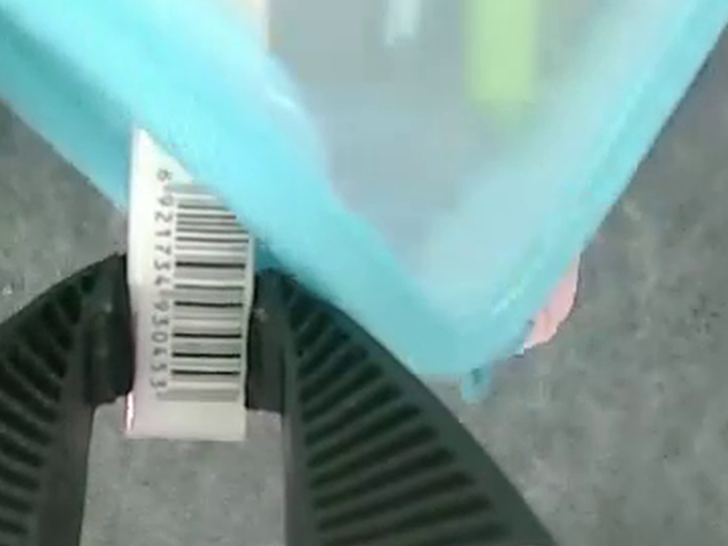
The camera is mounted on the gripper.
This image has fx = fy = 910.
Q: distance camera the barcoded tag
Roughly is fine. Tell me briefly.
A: Maybe 13cm.
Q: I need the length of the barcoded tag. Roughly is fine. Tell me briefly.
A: Probably 4cm.
